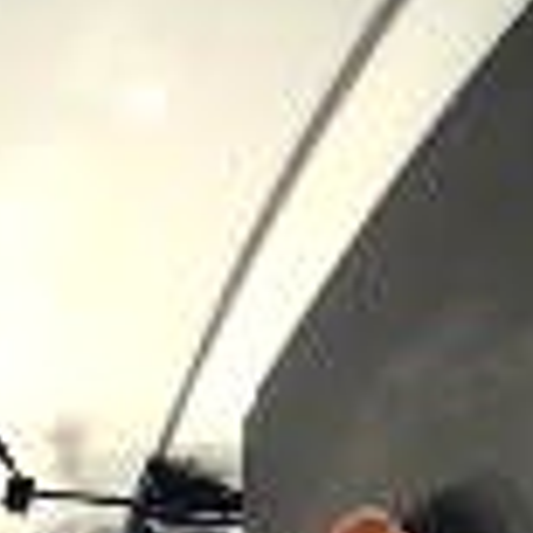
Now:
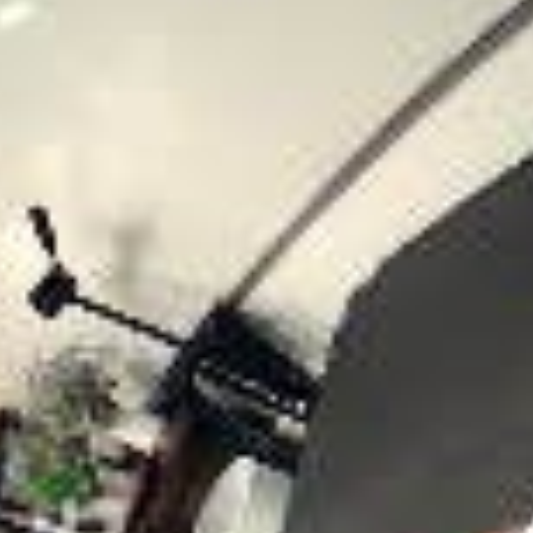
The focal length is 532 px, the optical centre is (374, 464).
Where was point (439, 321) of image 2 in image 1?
[303, 421]
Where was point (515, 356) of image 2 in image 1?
[347, 428]
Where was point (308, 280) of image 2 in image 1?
[211, 419]
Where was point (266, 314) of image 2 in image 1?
[191, 451]
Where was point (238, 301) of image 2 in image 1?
[166, 448]
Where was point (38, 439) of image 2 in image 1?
out of view
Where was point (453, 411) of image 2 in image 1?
[324, 478]
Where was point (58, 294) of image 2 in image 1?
[23, 494]
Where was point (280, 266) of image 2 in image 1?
[191, 404]
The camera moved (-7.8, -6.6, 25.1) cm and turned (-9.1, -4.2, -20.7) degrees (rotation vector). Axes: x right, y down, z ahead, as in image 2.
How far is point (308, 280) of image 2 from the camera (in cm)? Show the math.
Same point in image 1: (211, 419)
Lens distortion: too large to triangulate
Depth by eye ≈ 98.3 cm
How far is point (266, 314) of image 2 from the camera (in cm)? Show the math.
Same point in image 1: (191, 451)
Lens distortion: small
Without the rotation = (191, 451) rotated by (9.1, 4.2, 20.7) degrees = (260, 311)
Parallax in x = 260 − 266 = -6 px, too small to triangulate
Depth by eye ≈ 110.6 cm
